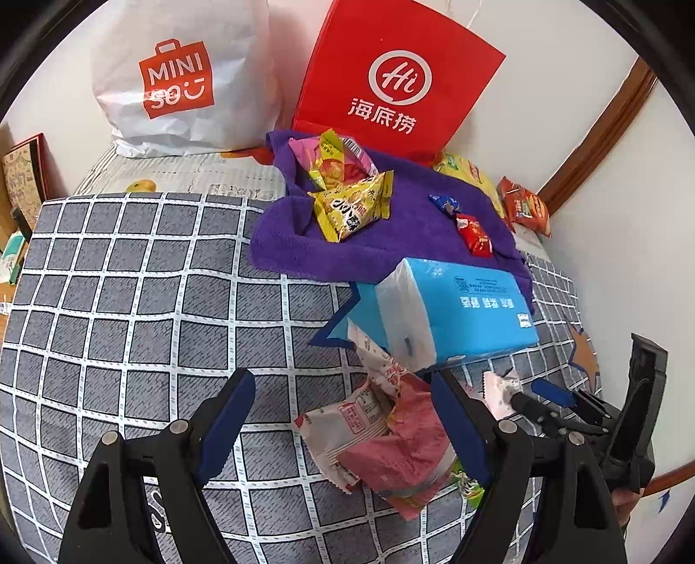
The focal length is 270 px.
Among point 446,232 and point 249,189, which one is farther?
point 446,232

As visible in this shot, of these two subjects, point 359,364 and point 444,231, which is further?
point 444,231

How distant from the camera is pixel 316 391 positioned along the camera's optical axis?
0.609 feet

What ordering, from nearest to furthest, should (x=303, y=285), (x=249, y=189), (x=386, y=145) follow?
(x=303, y=285), (x=249, y=189), (x=386, y=145)

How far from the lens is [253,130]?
28.0 centimetres

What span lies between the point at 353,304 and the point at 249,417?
127 mm

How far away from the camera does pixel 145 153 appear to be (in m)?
0.237

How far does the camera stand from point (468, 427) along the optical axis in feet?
0.243

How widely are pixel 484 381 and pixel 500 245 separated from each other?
0.710ft

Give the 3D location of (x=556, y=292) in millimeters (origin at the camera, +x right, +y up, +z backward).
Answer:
(425, 18, -406)

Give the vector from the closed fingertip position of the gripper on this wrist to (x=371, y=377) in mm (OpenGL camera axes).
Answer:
(20, -17, -45)

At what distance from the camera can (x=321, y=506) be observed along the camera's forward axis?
0.137 m

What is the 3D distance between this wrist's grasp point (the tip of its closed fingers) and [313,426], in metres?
0.056

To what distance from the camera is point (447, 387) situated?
94mm

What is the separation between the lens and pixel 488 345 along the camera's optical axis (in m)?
0.189

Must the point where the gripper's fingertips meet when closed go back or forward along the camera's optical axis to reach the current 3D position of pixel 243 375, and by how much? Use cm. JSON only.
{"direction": "back", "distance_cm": 3.1}

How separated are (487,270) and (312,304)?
169 mm

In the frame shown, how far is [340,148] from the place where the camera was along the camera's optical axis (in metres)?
0.234

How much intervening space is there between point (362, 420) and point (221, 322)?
12.3cm

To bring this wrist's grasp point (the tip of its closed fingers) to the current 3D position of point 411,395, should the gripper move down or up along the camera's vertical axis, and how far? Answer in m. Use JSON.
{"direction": "down", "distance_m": 0.022}

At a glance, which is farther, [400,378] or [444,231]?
[444,231]

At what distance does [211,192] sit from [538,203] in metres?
0.708

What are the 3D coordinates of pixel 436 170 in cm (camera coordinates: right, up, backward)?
(15.7, 22.0, -39.1)

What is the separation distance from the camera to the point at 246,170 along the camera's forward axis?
0.281 meters

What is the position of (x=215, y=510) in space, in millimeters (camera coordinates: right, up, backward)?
(-80, -130, -114)

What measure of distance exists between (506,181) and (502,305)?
0.476m

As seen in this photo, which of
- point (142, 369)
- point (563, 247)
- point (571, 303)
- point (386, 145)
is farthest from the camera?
point (563, 247)
